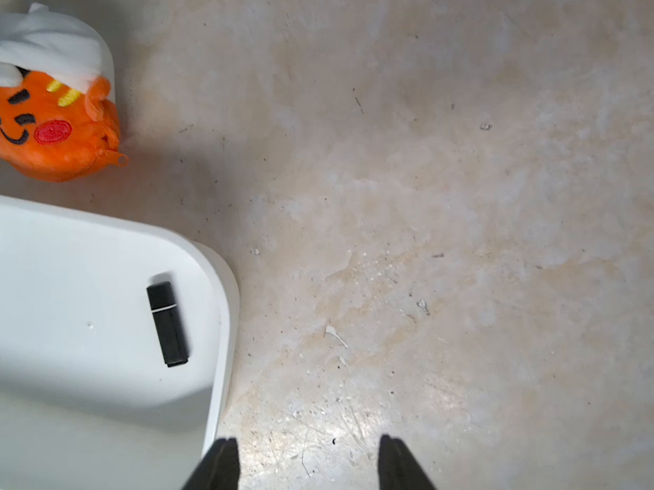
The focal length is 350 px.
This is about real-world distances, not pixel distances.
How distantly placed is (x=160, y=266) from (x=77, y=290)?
0.223ft

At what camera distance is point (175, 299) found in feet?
0.809

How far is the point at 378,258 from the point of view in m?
0.252

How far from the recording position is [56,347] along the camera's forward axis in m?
0.246

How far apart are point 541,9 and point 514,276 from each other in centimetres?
16.4

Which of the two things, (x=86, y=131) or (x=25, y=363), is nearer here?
(x=86, y=131)

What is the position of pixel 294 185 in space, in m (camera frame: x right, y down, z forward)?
(-0.024, -0.039, 0.250)

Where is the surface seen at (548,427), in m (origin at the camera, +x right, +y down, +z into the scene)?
(0.152, 0.119, 0.255)

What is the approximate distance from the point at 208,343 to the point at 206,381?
0.027m

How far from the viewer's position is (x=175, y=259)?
0.247 meters

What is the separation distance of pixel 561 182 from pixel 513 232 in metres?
0.043

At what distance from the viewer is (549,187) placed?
0.253 m

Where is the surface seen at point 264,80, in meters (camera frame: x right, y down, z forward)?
(-0.045, -0.108, 0.249)

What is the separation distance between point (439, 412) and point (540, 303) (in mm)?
98

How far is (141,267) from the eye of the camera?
246 millimetres

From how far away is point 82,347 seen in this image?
0.807 feet

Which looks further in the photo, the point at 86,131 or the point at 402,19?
the point at 402,19

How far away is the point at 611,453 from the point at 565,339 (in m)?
0.081

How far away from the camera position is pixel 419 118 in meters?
0.251

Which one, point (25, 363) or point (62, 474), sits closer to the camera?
point (62, 474)

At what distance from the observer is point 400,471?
7.8 centimetres
